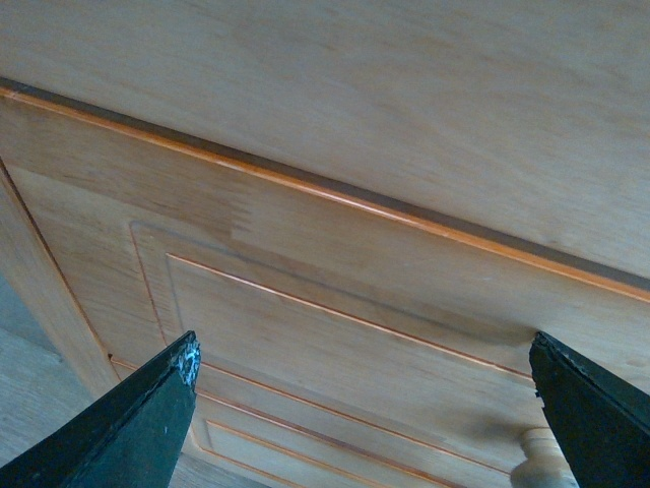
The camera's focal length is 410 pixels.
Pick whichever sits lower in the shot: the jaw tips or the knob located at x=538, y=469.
the knob located at x=538, y=469
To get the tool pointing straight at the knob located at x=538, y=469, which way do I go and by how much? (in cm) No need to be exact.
right 5 cm, then down 4 cm
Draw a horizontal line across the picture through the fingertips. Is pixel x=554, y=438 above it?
no
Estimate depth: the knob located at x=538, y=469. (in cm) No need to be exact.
about 12 cm
